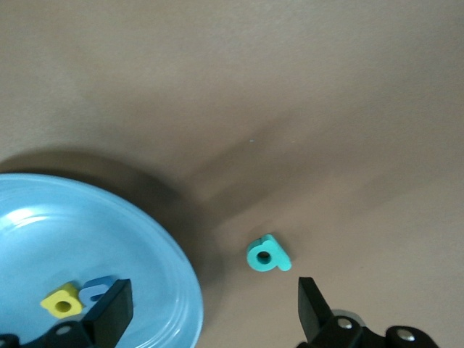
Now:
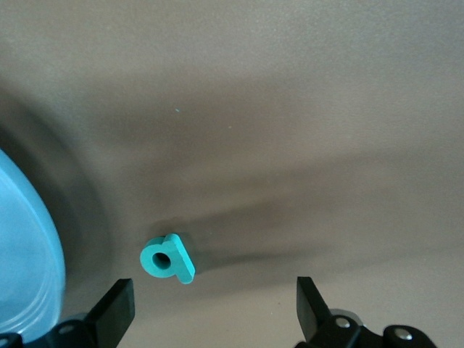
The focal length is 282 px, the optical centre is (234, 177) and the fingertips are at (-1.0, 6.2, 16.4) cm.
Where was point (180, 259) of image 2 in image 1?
[278, 252]
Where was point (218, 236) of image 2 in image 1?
[302, 227]
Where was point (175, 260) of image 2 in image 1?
[273, 254]
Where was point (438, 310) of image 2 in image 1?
out of view
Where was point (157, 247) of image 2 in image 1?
[259, 248]
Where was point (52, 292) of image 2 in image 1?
[187, 307]
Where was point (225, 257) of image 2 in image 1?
[311, 242]
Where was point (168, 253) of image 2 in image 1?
[268, 250]
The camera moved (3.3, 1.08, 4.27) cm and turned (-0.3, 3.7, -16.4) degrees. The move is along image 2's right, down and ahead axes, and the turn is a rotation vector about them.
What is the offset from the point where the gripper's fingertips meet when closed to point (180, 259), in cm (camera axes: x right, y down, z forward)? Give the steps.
Same point in image 1: (278, 252)
Lens distortion: small
Without the rotation = (278, 252) rotated by (0.3, -3.7, 16.4) degrees = (237, 257)
Disparity in x = 237 - 180 = 57 px
Pixels from centre = 237 - 234 = 3 px
Depth = (focal length × move right - pixels from centre × move ahead) / disparity = (282 × 3.3 - 3 × 4.27) / 57 = (930.6 - 12.81) / 57 = 917.79 / 57 = 16.1 cm
Right of the camera = (x - centre x) × depth / focal length = (180 - 234) × 16.1 / 282 = -3.1 cm
Down from the camera = (y - centre y) × depth / focal length = (259 - 177) × 16.1 / 282 = 4.7 cm
From the fingertips = (right, down, depth) - fingertips = (-3.1, 4.7, 16.1) - (-1.0, 6.2, 16.4) = (-2.1, -1.5, -0.3) cm
Between the fingers? maybe
